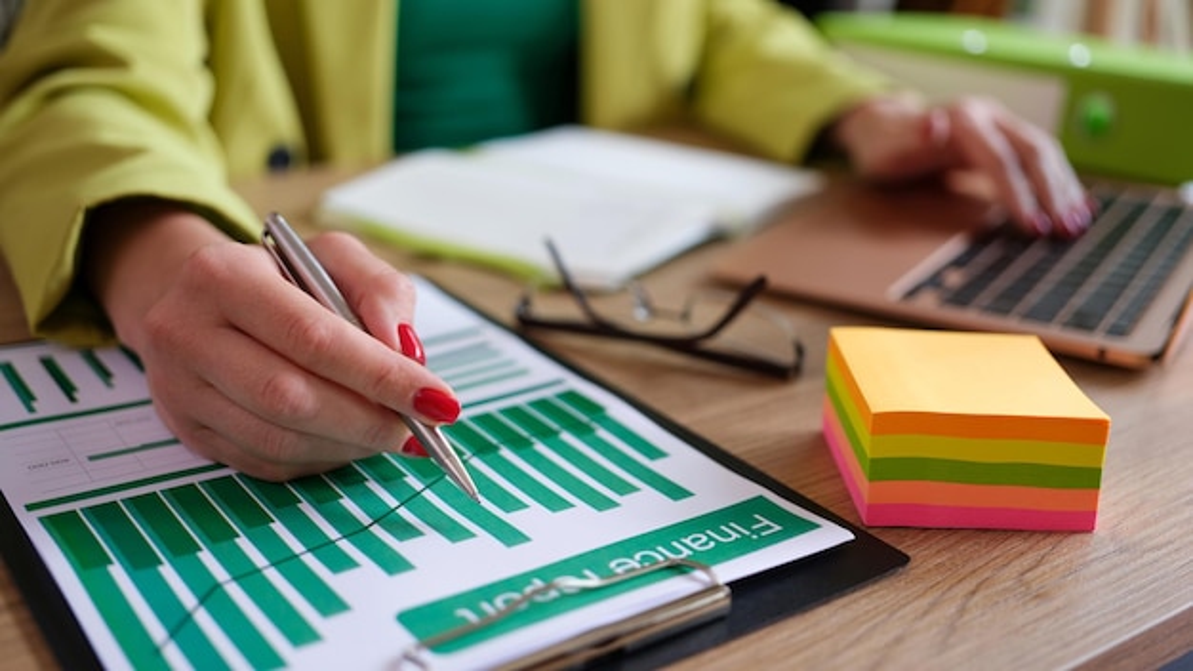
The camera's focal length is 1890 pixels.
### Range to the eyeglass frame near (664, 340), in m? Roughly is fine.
0.82

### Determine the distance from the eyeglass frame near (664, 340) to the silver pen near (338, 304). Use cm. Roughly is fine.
18

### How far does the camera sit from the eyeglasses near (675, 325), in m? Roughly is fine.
0.86

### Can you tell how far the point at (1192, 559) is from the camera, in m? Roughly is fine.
0.66

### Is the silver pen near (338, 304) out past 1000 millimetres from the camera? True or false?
false

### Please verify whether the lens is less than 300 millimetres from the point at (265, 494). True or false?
false

